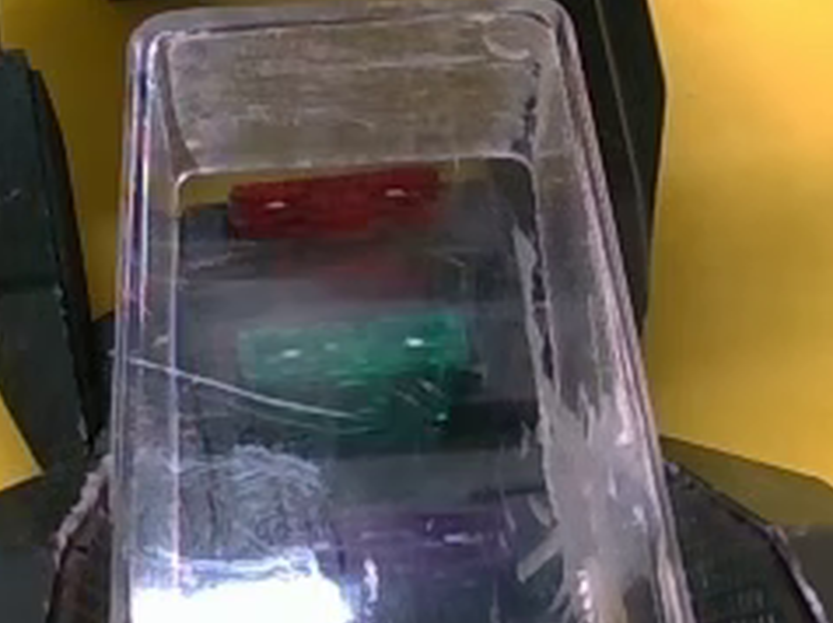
- Length of the teal fuse (longest side) in centimeters? Leave out the unit.
= 1.6
